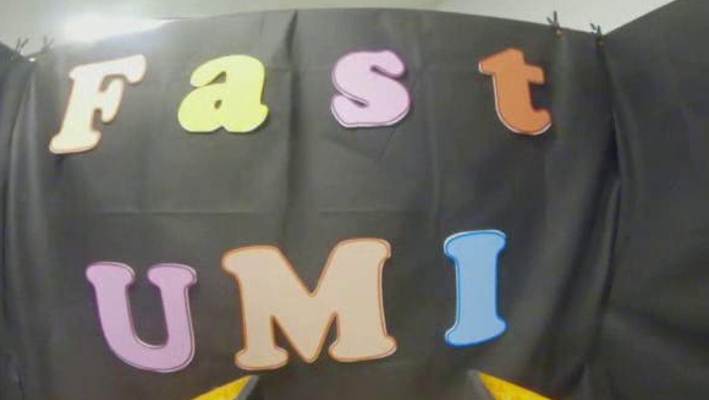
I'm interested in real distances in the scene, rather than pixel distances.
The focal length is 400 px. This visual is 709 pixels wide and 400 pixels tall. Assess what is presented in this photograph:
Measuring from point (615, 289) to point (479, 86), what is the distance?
732 millimetres

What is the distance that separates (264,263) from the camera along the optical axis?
815 mm

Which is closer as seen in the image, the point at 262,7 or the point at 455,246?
the point at 455,246

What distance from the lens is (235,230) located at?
83.1 cm

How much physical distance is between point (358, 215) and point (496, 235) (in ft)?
1.115

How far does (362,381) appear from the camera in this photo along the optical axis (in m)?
0.803

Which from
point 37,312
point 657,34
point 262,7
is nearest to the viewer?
point 37,312

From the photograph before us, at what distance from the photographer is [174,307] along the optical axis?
77.4 cm

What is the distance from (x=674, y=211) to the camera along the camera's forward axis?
736mm

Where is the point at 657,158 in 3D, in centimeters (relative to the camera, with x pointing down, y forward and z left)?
(-13.8, 81.0, -80.4)

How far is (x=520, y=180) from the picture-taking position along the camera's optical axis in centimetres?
93.2

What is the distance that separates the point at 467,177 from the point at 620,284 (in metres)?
0.552

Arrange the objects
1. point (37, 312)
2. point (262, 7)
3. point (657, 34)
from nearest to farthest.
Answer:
1. point (37, 312)
2. point (657, 34)
3. point (262, 7)

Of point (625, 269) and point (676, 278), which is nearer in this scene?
point (676, 278)

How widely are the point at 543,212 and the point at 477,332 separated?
38.6 centimetres

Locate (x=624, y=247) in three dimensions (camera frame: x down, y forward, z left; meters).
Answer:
(0.138, 0.880, -0.738)

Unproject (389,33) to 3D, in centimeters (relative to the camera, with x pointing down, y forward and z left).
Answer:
(-52.3, 98.9, -9.5)

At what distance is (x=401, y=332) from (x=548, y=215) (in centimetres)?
50.2

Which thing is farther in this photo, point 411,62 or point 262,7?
point 262,7

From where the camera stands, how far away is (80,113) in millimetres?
745

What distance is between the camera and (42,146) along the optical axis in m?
0.700

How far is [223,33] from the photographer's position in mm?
888

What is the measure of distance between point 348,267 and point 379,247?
84 mm
